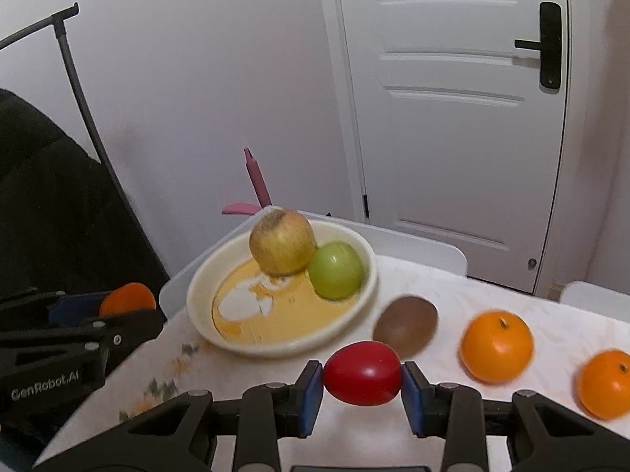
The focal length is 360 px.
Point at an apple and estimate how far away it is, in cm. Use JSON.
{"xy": [336, 271], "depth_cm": 33.8}
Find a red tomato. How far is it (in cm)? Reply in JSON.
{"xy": [363, 374], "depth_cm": 13.2}
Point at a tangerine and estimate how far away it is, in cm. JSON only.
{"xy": [498, 344], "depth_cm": 25.4}
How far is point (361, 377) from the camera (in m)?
0.131
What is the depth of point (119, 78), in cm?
55.2
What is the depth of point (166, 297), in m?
0.363
